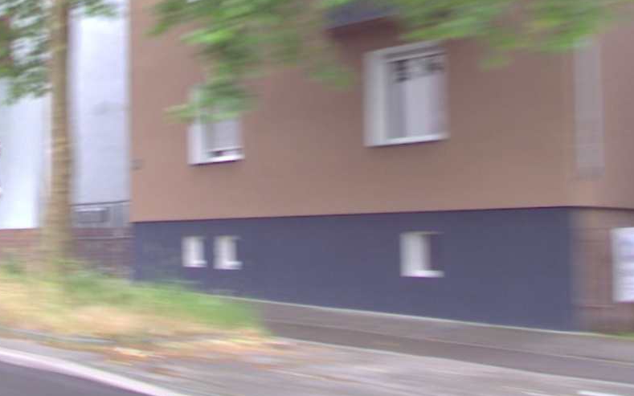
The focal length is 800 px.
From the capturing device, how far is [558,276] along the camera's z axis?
11309 millimetres

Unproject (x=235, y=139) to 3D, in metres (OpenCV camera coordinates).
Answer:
(-1.61, -1.11, 15.40)

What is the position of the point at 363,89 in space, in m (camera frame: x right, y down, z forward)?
(0.75, -1.73, 13.22)

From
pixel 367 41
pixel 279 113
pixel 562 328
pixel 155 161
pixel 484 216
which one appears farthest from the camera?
pixel 155 161

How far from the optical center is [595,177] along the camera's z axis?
11514mm

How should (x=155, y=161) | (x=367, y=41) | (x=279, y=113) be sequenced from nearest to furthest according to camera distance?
(x=367, y=41), (x=279, y=113), (x=155, y=161)

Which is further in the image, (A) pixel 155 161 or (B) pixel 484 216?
(A) pixel 155 161

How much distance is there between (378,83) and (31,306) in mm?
6988

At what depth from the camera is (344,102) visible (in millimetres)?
13402

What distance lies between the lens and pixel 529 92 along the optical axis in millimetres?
11475

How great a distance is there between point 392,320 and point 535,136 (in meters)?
3.38

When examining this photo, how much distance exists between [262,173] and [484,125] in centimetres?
434

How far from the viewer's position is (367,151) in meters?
13.1

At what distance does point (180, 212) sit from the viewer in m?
15.7

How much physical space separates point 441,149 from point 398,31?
6.53ft

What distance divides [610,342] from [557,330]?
0.81 meters

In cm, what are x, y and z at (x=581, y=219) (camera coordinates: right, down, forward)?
(361, 29, 1133)

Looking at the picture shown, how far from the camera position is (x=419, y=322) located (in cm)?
1208

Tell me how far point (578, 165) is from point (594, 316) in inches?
79.9

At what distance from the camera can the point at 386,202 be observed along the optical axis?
1287 cm

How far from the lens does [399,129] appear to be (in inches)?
534

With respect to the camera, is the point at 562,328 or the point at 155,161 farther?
the point at 155,161

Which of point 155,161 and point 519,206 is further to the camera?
point 155,161
